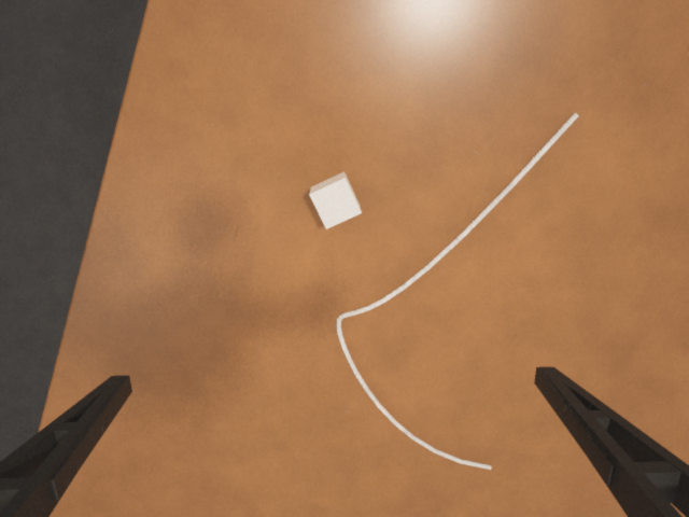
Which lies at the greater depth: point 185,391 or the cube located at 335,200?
Point 185,391

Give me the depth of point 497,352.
Around 41.3 cm

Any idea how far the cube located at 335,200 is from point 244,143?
Around 8.2 cm

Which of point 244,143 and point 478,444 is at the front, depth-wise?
Point 244,143

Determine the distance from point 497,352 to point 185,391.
Around 28.0 cm

